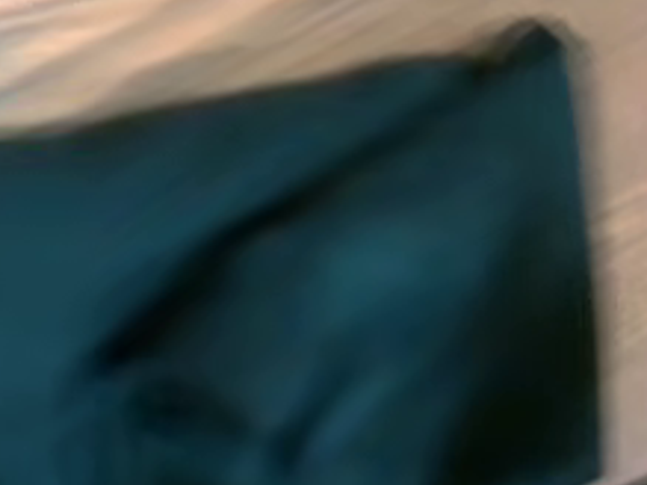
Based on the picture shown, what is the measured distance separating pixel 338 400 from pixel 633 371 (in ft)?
0.674

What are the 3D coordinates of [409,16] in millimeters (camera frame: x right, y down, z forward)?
(24, -68, 312)

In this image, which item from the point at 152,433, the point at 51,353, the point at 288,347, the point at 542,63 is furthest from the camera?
the point at 542,63

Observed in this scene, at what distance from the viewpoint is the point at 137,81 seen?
239mm

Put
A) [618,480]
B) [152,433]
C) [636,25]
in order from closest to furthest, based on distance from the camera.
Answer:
[152,433]
[636,25]
[618,480]

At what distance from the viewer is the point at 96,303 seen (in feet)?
0.737

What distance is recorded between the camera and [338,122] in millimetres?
290

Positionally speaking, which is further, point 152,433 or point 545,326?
point 545,326

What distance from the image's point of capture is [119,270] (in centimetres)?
23.0

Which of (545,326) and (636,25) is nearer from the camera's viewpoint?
(545,326)

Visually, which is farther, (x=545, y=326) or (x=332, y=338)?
(x=545, y=326)

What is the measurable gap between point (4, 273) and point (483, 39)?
196mm

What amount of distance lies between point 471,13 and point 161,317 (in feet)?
0.513

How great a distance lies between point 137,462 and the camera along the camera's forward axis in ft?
0.783

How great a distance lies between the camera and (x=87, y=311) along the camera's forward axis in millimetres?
223

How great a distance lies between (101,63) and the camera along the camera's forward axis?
0.230 metres

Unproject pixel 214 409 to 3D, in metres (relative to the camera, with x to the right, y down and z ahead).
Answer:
(-0.029, 0.044, 0.253)

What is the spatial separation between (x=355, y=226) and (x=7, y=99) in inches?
4.47

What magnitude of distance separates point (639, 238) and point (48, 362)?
0.974 feet

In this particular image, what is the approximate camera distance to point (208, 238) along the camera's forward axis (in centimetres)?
25.1

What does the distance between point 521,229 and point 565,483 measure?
0.354ft

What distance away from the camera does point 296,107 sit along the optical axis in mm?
280

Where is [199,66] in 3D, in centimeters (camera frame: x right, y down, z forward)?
(-3.3, -4.6, 25.3)
